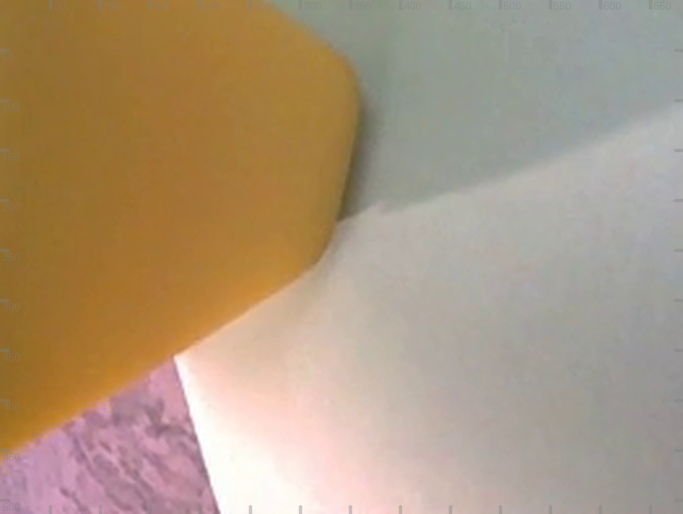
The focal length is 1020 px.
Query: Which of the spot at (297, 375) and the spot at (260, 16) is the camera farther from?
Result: The spot at (297, 375).
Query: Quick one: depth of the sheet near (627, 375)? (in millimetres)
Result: 72 millimetres.
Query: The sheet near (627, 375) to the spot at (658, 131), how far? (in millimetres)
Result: 16 millimetres.
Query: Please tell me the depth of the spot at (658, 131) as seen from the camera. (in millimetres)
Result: 69 millimetres.
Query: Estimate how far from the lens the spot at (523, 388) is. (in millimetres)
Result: 75 millimetres.
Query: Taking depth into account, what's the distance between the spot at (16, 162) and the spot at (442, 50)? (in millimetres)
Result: 36 millimetres.
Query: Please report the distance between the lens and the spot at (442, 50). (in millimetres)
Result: 75 millimetres.
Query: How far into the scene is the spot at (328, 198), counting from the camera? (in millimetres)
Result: 75 millimetres.
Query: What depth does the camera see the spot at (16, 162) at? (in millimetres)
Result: 48 millimetres.
